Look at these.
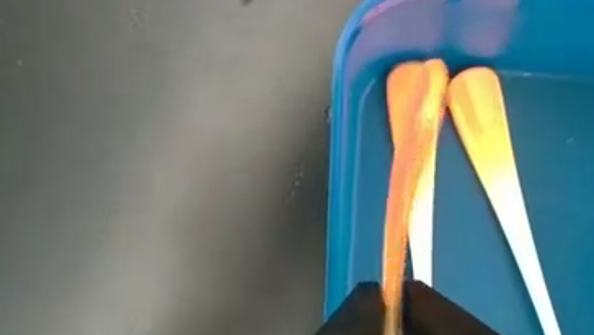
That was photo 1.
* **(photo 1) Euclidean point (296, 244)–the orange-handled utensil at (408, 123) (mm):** 58
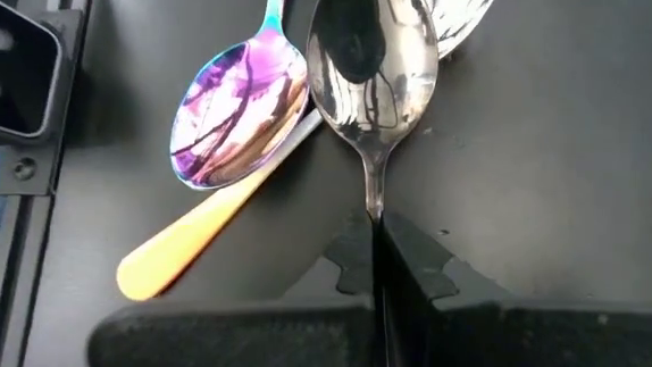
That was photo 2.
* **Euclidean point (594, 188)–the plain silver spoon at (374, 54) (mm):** 86
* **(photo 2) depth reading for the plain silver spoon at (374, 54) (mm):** 111
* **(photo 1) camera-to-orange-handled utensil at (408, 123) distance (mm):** 164
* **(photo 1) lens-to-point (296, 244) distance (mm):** 186
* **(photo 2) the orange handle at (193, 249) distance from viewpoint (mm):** 133
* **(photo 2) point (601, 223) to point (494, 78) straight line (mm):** 60
